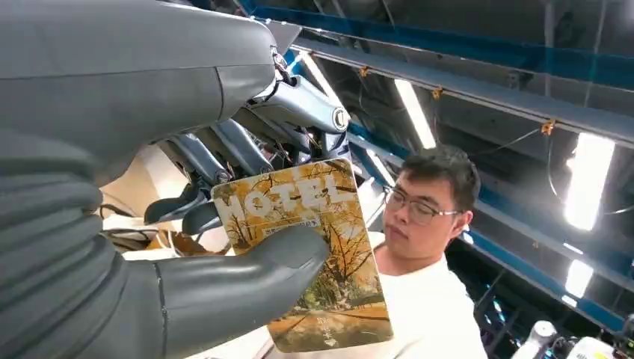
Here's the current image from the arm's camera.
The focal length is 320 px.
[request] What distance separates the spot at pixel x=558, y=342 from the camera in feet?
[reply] 4.6 feet
